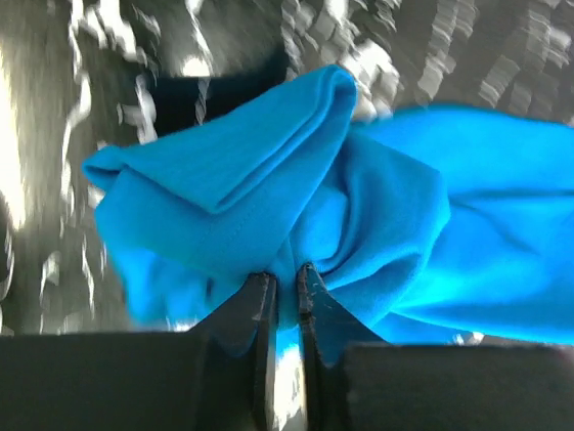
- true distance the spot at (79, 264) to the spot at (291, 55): 14.8 cm
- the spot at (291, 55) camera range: 19.1 cm
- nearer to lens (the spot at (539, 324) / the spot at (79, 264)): the spot at (79, 264)
